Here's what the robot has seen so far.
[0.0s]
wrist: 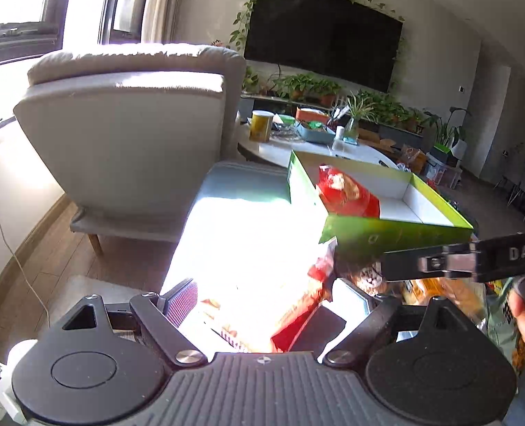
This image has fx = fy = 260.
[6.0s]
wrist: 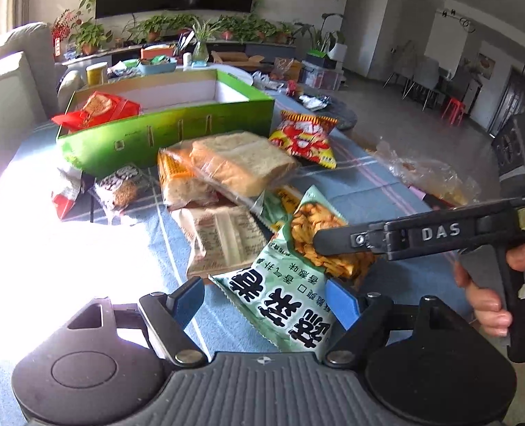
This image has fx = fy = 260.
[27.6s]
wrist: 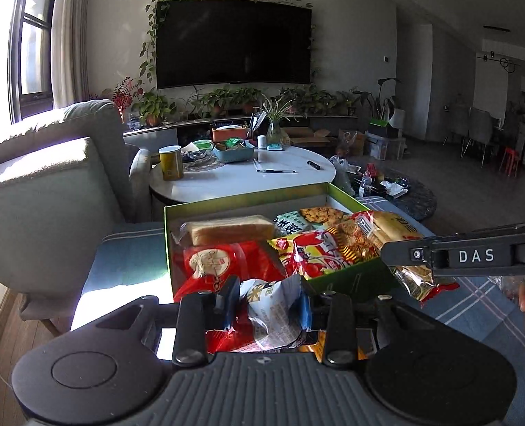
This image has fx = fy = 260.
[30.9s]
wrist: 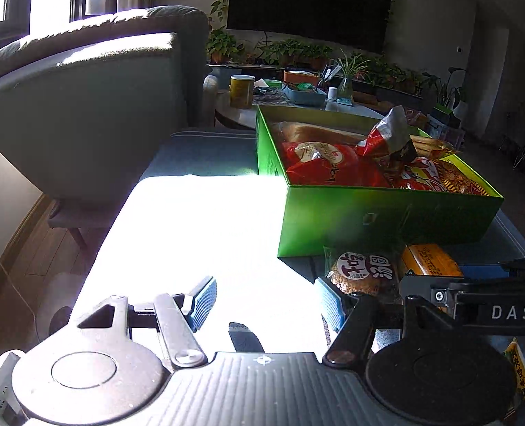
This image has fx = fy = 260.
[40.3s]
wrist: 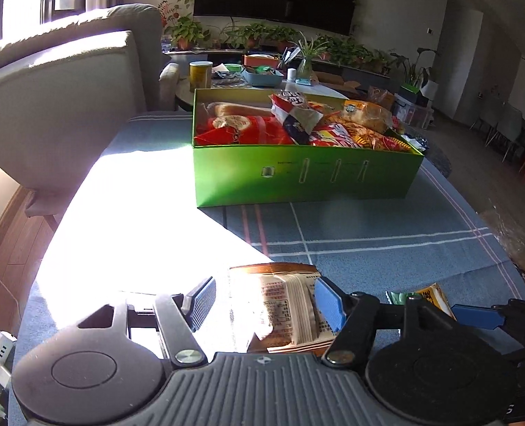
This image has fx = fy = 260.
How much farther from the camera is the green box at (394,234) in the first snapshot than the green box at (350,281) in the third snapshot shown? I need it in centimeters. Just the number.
4.0
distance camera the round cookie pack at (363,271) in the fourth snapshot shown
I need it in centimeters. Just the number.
16.7
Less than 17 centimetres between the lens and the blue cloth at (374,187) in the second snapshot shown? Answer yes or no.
no
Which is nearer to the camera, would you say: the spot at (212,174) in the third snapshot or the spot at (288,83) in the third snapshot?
spot at (212,174) in the third snapshot
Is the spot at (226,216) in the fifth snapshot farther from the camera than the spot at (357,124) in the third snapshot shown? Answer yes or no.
no
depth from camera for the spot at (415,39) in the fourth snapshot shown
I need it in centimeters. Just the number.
200.1
